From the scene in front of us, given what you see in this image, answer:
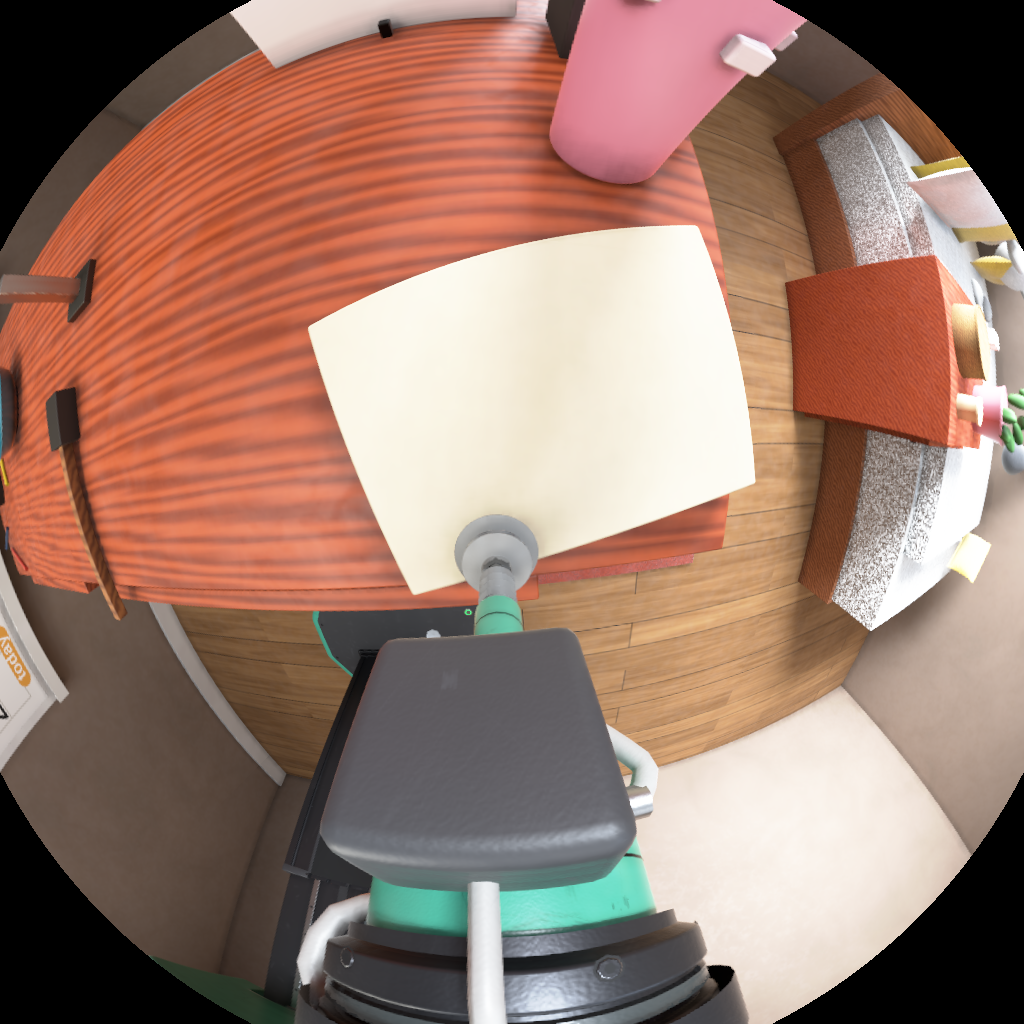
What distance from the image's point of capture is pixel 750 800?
1199 mm

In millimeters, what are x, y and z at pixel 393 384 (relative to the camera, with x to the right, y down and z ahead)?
(-57, -61, 151)

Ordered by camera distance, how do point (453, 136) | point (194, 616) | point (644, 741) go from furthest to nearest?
point (644, 741) → point (194, 616) → point (453, 136)

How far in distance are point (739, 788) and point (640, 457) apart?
8.073 feet

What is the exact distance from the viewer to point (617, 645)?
123.6 centimetres

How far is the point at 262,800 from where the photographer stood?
4.125ft

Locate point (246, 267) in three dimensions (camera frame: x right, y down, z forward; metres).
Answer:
(-0.178, -0.164, 0.141)

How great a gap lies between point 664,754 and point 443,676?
2.311 meters

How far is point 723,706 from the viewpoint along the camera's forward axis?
4.845 feet

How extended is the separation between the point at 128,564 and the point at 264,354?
30.5 centimetres

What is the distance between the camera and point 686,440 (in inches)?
6.60

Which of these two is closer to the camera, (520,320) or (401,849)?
(401,849)

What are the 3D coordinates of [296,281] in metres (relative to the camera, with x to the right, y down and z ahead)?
(-0.133, -0.142, 0.151)

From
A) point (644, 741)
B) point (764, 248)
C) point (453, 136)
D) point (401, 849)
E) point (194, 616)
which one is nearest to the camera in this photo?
point (401, 849)

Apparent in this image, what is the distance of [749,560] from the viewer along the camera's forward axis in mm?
1153

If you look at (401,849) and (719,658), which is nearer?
(401,849)

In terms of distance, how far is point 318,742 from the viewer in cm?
141.8

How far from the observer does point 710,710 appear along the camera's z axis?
147.3 cm

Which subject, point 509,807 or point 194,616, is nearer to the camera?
point 509,807

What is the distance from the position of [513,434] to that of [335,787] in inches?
6.07

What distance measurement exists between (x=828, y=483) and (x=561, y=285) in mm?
1548

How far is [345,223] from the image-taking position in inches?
5.56

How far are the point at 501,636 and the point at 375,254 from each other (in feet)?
0.694
